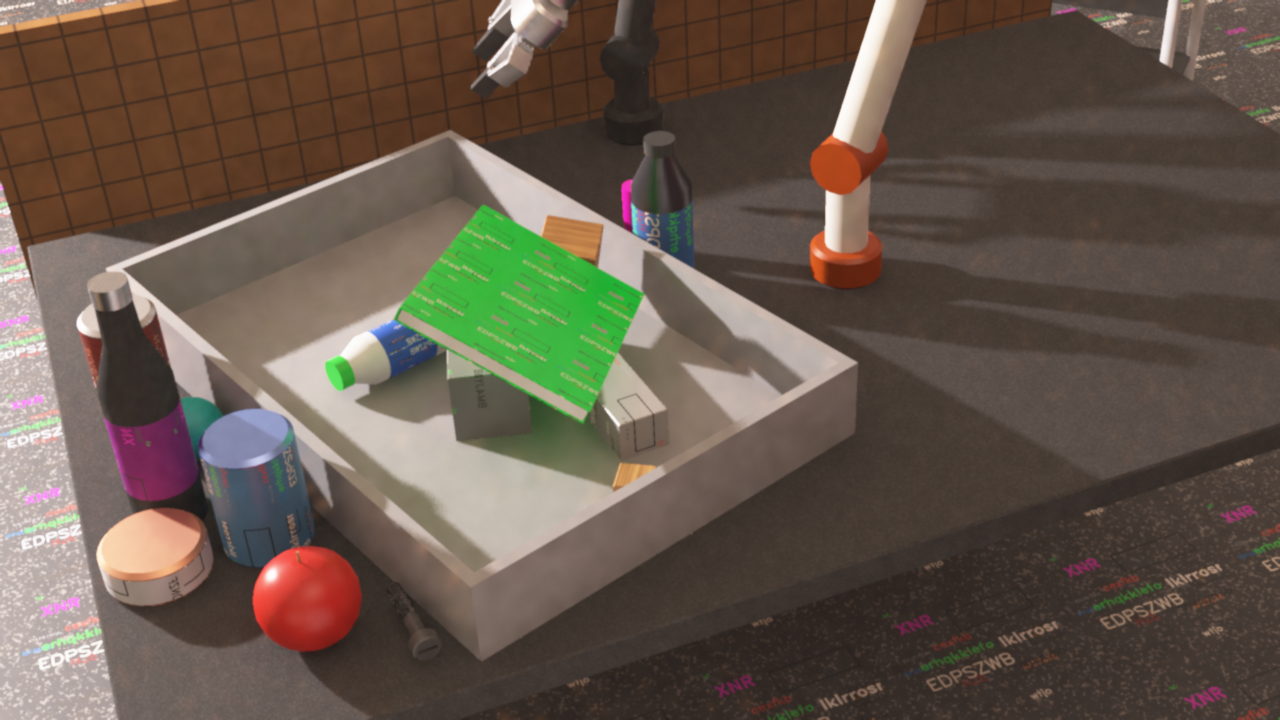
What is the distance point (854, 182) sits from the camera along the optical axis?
1522 mm

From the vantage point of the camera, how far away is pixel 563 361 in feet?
4.309

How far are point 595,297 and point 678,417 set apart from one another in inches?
5.08

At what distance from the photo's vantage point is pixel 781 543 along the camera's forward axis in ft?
4.257

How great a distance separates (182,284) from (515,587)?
590 mm

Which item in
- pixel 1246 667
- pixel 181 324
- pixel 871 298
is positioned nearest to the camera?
pixel 181 324

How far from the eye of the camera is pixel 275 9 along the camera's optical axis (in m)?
1.775

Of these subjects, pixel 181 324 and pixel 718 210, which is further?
pixel 718 210

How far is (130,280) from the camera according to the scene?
1.526 meters

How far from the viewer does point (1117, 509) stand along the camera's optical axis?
228.3 centimetres

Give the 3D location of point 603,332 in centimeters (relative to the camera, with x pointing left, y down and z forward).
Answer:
(3.1, -2.4, 138.8)

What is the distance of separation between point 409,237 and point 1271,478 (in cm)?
133.4

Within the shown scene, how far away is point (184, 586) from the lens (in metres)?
1.269

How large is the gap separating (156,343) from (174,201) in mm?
489

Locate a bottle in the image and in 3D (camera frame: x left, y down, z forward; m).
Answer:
(663,199), at (-0.022, -0.151, 1.531)

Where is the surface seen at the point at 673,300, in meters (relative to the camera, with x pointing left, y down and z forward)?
(-0.032, -0.056, 1.526)

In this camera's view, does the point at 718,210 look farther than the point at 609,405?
Yes

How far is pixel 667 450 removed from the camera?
139.6 centimetres
